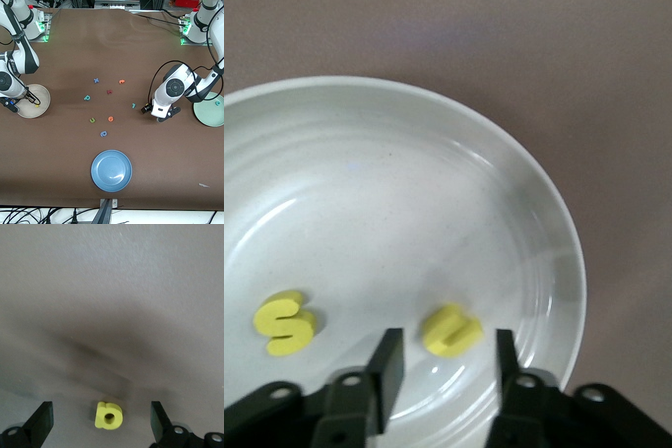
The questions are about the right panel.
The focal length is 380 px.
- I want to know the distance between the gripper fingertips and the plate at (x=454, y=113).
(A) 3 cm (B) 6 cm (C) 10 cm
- (C) 10 cm
